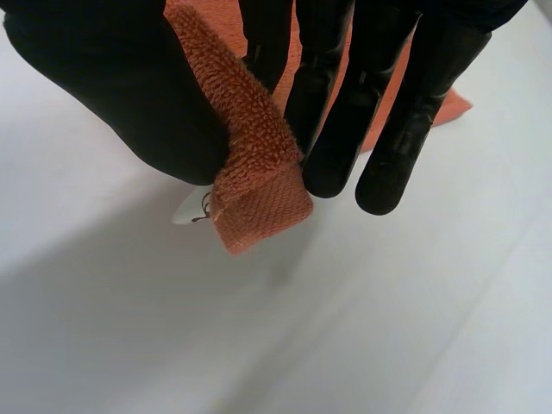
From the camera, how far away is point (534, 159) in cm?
37.9

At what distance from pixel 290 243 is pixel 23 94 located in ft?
0.620

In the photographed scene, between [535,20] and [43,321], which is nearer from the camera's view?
[43,321]

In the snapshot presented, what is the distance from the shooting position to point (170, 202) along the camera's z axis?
21.1 centimetres

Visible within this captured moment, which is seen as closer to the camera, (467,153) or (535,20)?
(467,153)

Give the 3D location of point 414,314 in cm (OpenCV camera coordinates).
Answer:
(10.4, 8.1, 24.9)

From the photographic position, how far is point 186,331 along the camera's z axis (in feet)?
0.632

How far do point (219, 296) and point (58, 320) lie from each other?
8.5 cm

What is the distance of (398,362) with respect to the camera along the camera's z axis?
23.6 cm

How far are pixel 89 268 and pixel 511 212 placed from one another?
0.366 meters

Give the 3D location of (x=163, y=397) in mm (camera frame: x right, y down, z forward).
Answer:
(-58, 103, 180)

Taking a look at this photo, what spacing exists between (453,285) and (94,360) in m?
0.256

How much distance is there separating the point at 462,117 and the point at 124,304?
0.351 m

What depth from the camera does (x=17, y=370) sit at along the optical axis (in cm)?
16.5

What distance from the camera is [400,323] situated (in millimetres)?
243

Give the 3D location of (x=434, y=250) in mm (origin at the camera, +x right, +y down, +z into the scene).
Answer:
(130, 37, 272)

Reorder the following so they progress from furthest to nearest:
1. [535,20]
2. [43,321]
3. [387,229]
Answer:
1. [535,20]
2. [387,229]
3. [43,321]

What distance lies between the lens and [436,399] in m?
0.239

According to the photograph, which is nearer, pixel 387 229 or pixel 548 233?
pixel 387 229

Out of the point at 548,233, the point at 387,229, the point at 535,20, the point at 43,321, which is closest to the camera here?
the point at 43,321

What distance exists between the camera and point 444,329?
10.10 inches

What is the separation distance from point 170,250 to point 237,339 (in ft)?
0.217

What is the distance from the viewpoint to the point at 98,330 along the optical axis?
0.180 metres
